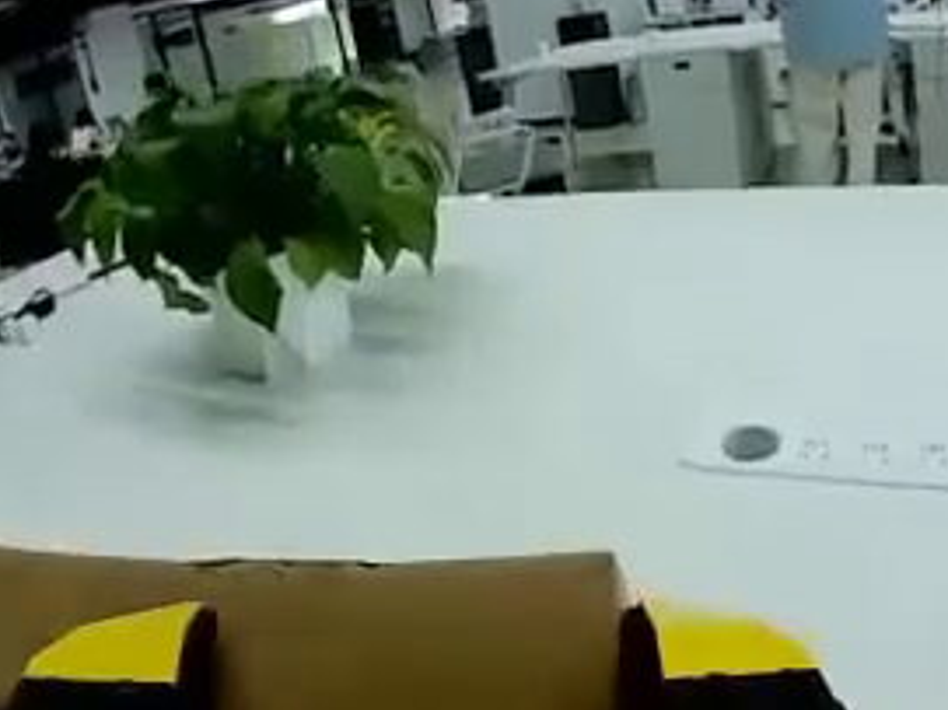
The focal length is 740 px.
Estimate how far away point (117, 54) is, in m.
5.47
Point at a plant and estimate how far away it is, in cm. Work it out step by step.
Position in the image: (316, 173)
Opposite edges: (242, 88), (265, 325)
Apparent size = √((265 − 242)² + (325 − 88)²) = 238 px
Real size ≈ 20.3 cm
Distance = focal length × real size / apparent size = 740 × 20.3 / 238 = 63.1 cm
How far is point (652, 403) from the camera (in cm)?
52.6
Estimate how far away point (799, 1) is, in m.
2.19
